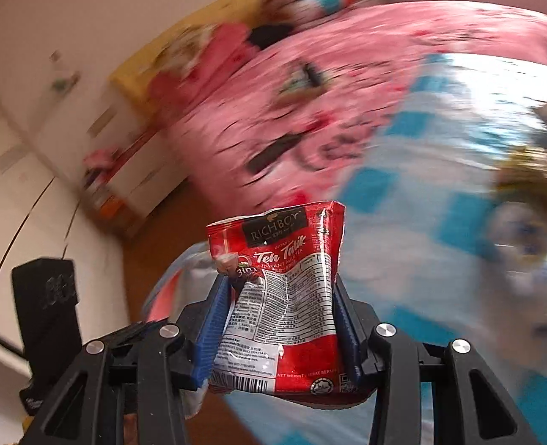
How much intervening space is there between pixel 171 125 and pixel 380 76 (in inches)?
49.10

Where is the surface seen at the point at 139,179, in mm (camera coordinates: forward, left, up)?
(1613, 926, 288)

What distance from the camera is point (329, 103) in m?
0.597

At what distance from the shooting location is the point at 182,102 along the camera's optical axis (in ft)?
4.470

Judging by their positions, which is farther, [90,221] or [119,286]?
[90,221]

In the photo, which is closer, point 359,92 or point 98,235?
point 359,92

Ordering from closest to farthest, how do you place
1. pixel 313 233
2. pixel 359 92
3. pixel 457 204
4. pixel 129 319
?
pixel 313 233
pixel 457 204
pixel 359 92
pixel 129 319

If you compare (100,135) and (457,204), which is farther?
(100,135)

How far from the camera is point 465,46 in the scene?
451 mm

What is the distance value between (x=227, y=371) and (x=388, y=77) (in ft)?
2.286

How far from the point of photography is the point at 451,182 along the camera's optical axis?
7.53 inches

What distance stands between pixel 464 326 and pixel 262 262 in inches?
5.35

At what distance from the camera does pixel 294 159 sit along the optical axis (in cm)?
50.3

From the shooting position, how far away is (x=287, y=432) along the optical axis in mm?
137

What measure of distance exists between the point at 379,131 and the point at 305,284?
26.6 cm

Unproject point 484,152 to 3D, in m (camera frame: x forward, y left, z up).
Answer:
(0.185, -0.205, 0.067)

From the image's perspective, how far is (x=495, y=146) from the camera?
18.1cm

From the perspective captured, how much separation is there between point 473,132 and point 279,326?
0.893 feet

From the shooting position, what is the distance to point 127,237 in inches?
72.45

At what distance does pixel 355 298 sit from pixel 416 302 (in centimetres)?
4.5

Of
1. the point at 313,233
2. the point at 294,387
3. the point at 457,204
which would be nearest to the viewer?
the point at 294,387

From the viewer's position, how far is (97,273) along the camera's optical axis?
1.305 metres

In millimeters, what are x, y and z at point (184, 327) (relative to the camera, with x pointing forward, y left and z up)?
(81, 31, -36)
